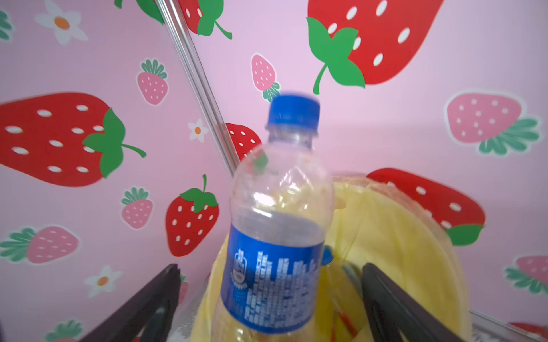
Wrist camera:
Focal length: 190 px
Tell me the distance from the viewpoint to the point at (466,24). Measure in cm.

21.3

How far from the point at (184,56) is the point at (466,24) (cm)?

52.8

The point at (342,227) or the point at (110,184): which one is farther away from the camera?

point at (110,184)

Between the point at (419,164) and the point at (427,54), what's closest to the camera?

point at (427,54)

Can you tell me whether the point at (184,56) or the point at (203,185) is closer to the camera?

point at (184,56)

What is the direct line distance between the point at (203,185) and the point at (419,164) (cm)?

52.9

